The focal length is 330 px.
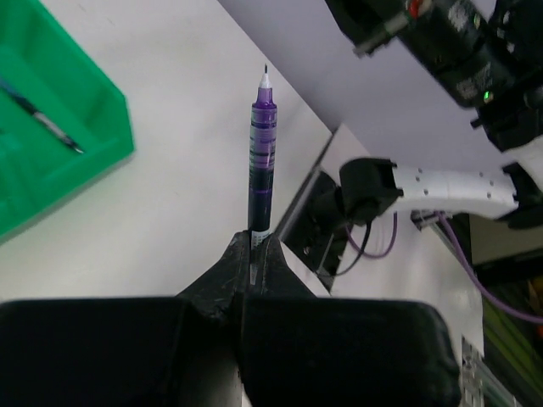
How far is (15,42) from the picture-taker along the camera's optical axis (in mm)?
340

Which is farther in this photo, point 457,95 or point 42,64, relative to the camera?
point 42,64

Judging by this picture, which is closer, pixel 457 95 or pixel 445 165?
pixel 457 95

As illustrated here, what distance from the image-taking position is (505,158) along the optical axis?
26.88 inches

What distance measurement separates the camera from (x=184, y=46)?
1.772ft

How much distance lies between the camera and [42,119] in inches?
13.26

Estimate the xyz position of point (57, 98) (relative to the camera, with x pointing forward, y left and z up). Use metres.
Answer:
(0.362, 0.235, 0.118)

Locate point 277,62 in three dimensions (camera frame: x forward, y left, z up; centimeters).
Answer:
(72.7, -1.4, 31.6)

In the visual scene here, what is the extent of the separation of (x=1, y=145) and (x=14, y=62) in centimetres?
16.4

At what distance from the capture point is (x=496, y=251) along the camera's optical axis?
124.95 inches

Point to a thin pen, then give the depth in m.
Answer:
(47,125), 0.338 m

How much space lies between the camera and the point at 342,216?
0.505 metres

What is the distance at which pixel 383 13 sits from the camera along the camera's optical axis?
23.6 centimetres

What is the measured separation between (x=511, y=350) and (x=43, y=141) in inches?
150.08

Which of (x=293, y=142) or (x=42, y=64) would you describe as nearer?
(x=42, y=64)

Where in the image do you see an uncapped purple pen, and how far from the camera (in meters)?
[263, 160], 0.125 meters

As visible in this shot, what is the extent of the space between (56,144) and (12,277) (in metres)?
0.140

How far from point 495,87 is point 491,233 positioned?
12.209ft

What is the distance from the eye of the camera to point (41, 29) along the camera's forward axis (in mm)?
314
